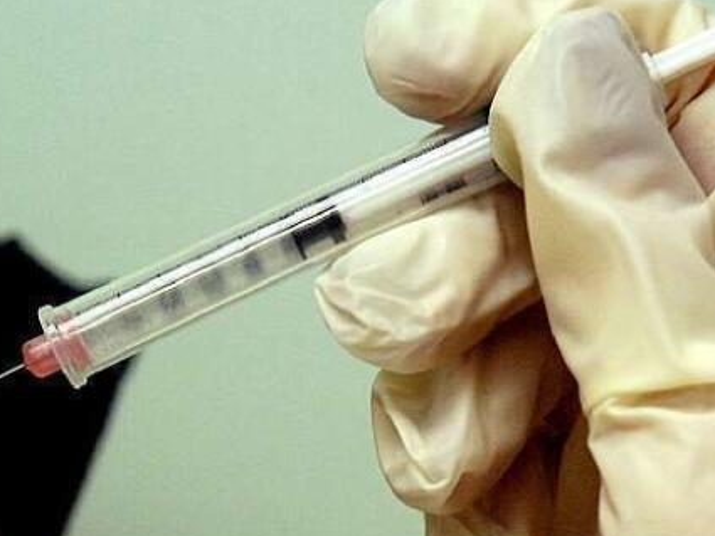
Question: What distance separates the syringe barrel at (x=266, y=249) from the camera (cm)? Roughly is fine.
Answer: about 25 cm

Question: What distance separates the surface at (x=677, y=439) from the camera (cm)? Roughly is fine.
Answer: about 22 cm

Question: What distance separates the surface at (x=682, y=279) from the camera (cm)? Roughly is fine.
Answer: about 22 cm

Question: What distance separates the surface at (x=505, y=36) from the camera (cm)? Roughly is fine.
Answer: about 24 cm

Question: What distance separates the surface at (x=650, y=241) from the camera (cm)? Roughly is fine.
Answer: about 22 cm

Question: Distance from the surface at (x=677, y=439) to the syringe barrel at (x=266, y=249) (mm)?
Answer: about 59 mm

